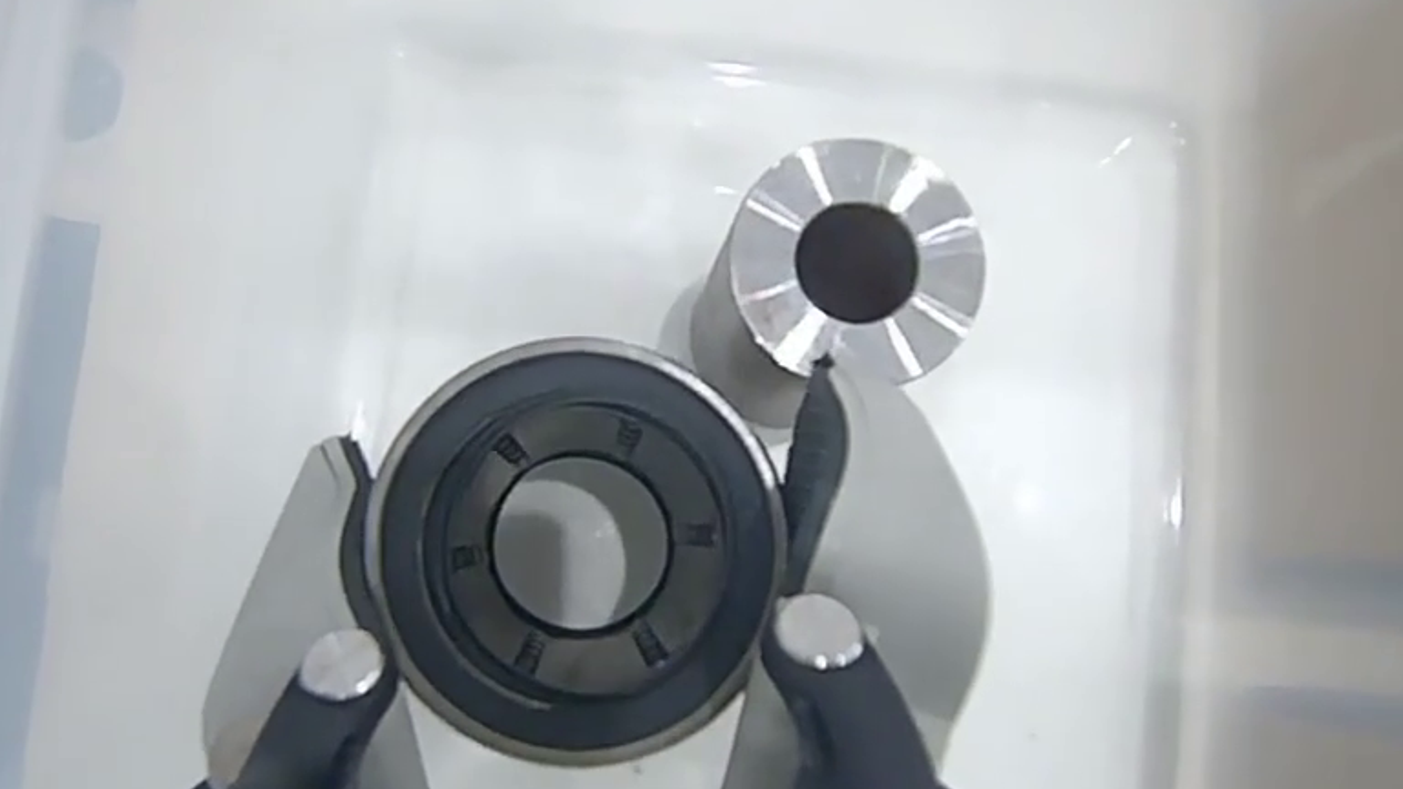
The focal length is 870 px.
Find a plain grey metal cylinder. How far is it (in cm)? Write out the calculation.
Location: (850, 256)
Edges: (727, 237), (957, 345)
Apparent size = sqrt((957 - 727)^2 + (345 - 237)^2) = 254 px
Real size: about 3.7 cm
Depth = focal length * real size / apparent size = 870 * 3.7 / 254 = 12.7 cm
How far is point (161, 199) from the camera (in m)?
0.171
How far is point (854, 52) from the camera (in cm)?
17.6
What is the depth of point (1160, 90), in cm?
17.3
